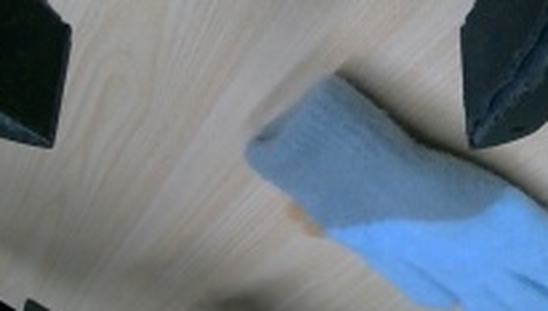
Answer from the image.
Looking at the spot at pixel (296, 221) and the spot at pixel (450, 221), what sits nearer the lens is the spot at pixel (450, 221).
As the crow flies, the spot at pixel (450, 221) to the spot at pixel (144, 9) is 12.3 centimetres.
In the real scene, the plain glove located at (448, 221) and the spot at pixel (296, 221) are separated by 7.2 centimetres, point to point.
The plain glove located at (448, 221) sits 18.6 centimetres from the camera.
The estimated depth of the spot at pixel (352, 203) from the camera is 19.5 centimetres.
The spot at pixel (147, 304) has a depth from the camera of 35.3 centimetres.
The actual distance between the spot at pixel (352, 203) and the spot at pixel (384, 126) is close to 3.7 centimetres.
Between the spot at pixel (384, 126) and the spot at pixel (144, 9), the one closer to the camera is the spot at pixel (384, 126).
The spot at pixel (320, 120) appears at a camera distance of 17.0 centimetres.
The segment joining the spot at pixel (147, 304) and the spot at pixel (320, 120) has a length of 22.7 centimetres.
